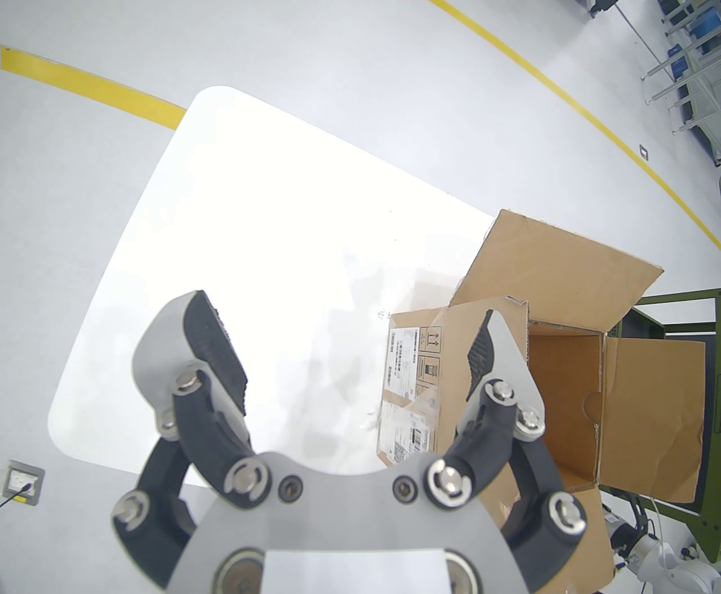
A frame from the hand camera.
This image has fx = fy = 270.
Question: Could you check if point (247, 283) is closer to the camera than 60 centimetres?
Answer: yes

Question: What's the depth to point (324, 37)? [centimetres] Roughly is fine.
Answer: 120 centimetres

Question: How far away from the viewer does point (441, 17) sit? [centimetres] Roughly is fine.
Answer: 147 centimetres

